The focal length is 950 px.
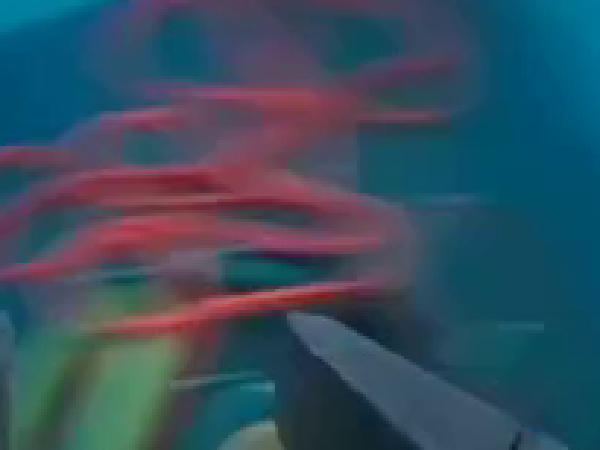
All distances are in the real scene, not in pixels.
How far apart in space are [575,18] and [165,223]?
11.0 cm

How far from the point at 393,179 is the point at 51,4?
11.0cm

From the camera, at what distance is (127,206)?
0.773 feet

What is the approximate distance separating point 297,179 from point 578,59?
0.242ft

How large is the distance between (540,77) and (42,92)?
12.8 cm

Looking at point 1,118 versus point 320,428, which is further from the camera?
point 1,118

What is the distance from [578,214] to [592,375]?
3.7 cm

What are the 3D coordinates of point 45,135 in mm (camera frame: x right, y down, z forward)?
(-69, -24, 252)

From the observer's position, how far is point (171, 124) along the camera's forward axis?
24.9 cm

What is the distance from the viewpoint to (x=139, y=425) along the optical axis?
0.631 ft

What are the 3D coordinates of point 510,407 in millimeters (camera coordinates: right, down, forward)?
(42, 39, 218)

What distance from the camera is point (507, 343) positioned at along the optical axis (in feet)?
0.74

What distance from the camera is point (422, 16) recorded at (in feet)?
0.86

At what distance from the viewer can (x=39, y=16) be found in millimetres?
268

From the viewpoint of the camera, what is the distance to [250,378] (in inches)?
8.02

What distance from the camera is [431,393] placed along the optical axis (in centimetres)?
8.9

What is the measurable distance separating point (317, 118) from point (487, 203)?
4.5 centimetres

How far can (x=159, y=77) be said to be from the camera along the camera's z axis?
258 millimetres

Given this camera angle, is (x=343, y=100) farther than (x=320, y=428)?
Yes

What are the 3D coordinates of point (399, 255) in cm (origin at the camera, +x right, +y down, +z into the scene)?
(2.1, 0.7, 23.1)
